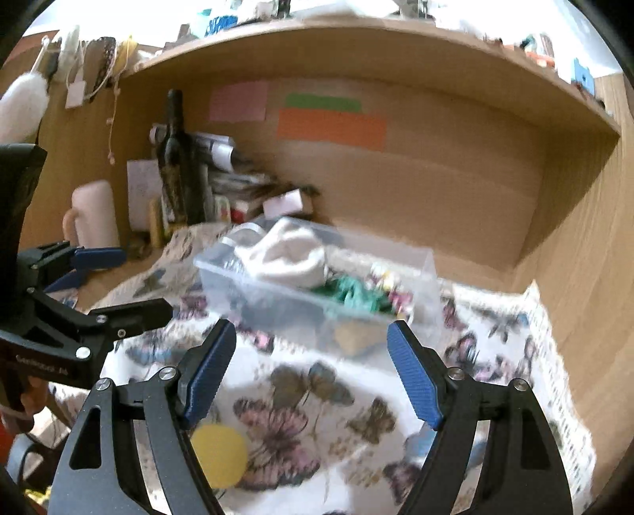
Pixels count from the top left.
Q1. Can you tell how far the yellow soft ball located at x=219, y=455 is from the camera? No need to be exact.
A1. 11 centimeters

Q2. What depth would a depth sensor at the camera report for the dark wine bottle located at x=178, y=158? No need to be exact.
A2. 32 centimeters

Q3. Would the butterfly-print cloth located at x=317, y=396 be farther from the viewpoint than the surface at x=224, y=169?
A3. No

